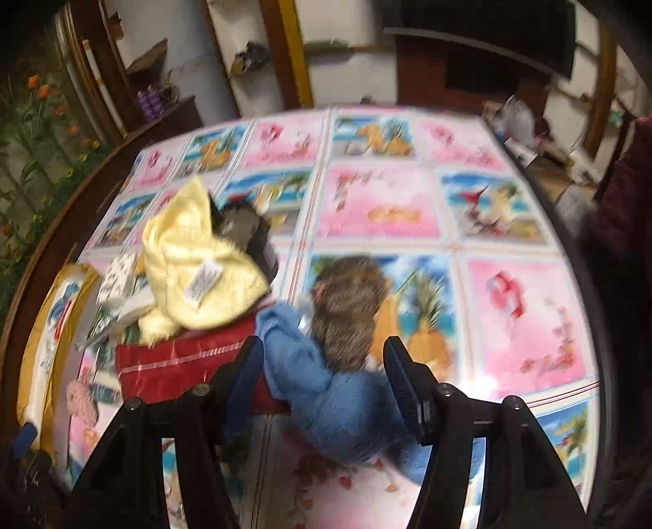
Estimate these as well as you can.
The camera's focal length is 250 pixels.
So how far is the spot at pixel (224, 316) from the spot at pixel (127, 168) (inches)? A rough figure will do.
56 inches
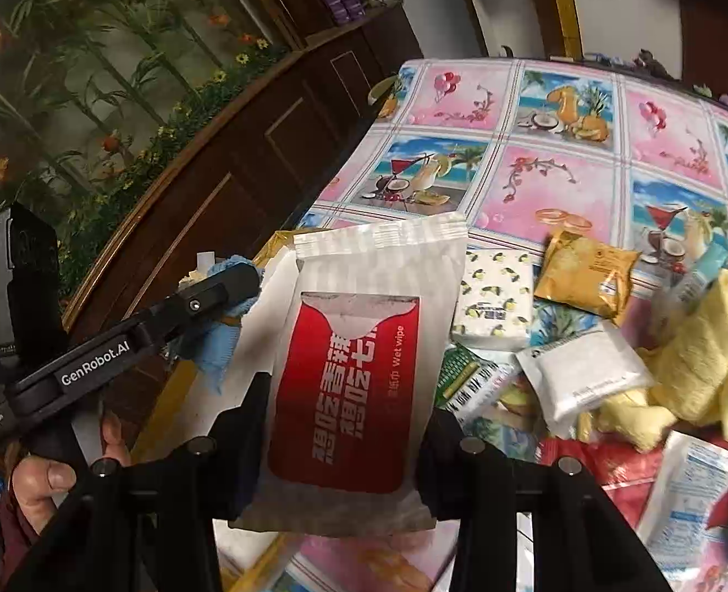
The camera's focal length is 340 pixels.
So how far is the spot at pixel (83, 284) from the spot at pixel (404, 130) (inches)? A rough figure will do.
34 inches
